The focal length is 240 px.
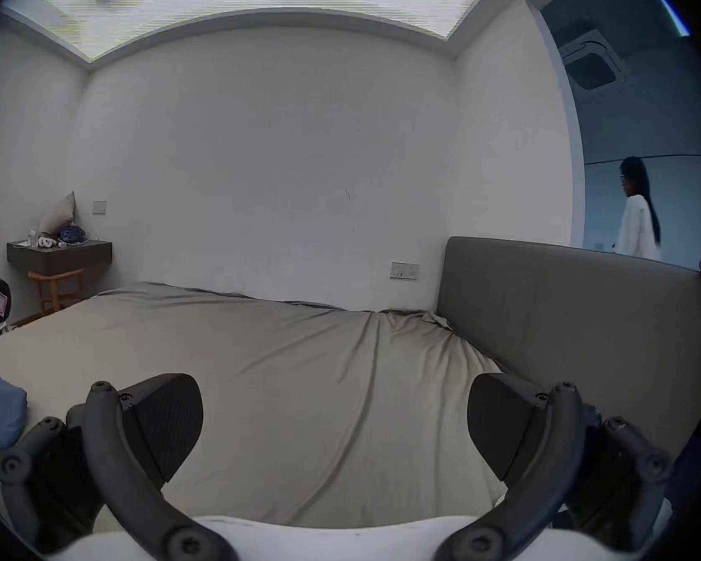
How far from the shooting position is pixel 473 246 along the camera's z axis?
1106 millimetres

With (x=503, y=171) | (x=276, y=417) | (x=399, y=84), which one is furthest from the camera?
(x=399, y=84)

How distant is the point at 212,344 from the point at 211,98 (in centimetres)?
142.1

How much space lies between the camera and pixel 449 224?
1372mm

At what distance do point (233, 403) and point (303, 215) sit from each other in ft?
3.327

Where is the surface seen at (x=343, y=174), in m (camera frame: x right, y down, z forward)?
(-0.034, -0.588, 1.240)

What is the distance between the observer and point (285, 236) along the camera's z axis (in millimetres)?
1272

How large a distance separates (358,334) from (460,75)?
183.4 centimetres

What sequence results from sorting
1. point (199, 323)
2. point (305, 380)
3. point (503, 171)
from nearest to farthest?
point (305, 380) < point (199, 323) < point (503, 171)

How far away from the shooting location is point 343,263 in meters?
1.350

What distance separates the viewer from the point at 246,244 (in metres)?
1.251

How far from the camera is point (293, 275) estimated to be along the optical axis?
1.326 metres

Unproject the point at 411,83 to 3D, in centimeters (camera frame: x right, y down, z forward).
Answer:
(42.2, -124.4, 114.8)

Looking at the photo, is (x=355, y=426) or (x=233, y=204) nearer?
(x=355, y=426)

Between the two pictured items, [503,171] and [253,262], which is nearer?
[503,171]

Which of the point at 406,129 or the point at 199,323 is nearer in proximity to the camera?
the point at 199,323

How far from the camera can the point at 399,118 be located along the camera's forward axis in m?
1.198

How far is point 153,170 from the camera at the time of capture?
1049mm

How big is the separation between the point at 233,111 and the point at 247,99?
0.108 meters

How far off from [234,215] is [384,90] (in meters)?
1.190

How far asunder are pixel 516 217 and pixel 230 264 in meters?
1.525

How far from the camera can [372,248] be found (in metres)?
1.353

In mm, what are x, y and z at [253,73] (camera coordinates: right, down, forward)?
(-576, -1268, 1007)
